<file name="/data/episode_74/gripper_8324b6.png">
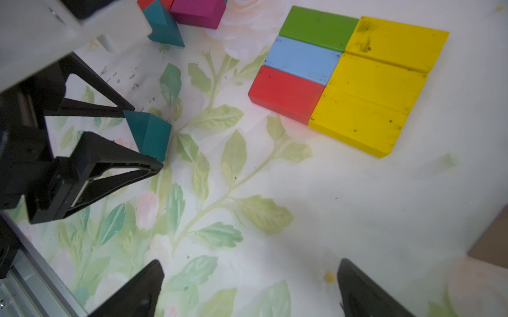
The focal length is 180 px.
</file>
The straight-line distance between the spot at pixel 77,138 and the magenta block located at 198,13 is 232 millimetres.
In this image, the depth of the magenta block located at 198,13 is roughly 199 millimetres.
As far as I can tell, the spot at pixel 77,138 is 253 millimetres from the camera.
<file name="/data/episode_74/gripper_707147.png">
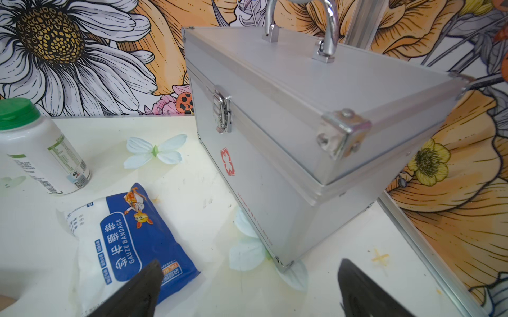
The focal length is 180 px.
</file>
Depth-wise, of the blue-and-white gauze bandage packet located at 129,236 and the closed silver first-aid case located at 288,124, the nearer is the closed silver first-aid case.
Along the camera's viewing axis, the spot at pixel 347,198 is 140 millimetres out.
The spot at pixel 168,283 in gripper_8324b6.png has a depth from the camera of 179 millimetres.
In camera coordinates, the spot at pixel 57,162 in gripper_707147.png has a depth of 212 millimetres.
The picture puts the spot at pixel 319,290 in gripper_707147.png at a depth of 176 millimetres.
